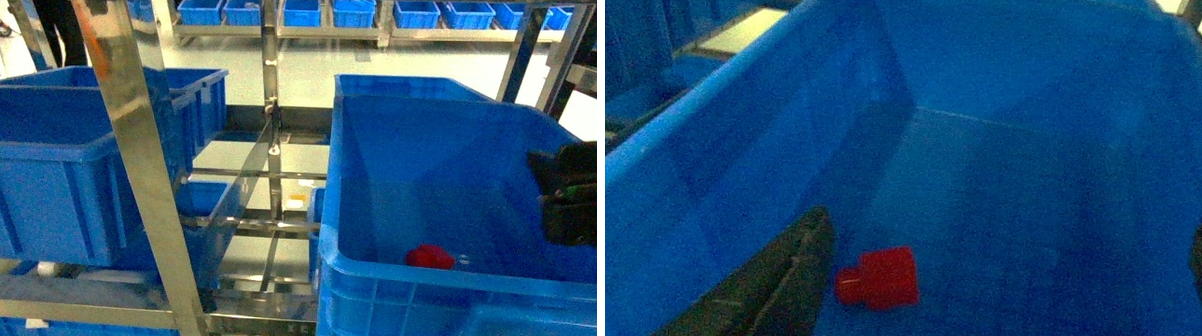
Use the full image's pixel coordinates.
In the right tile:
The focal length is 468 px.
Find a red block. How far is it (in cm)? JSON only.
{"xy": [881, 277], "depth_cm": 34.2}
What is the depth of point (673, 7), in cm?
62.7
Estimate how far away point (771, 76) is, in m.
0.324
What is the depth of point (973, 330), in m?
0.347
